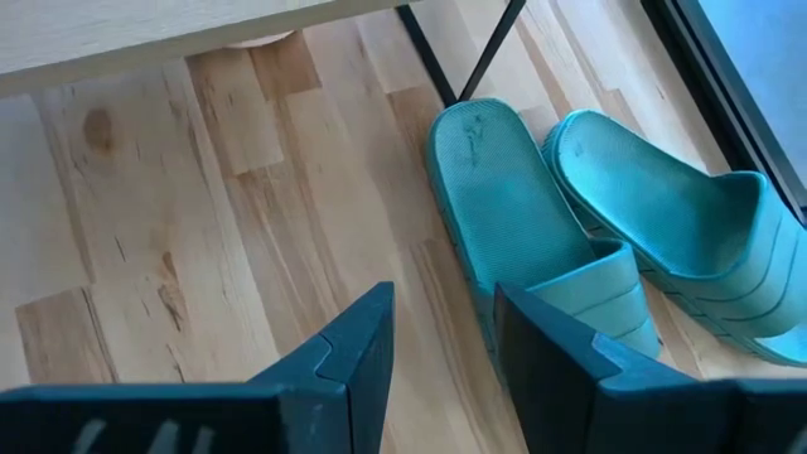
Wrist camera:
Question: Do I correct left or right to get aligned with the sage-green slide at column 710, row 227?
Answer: right

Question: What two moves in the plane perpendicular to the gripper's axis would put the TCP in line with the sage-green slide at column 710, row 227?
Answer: 8.7 inches right; 2.1 inches down

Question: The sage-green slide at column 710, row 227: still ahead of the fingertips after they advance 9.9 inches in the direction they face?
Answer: no

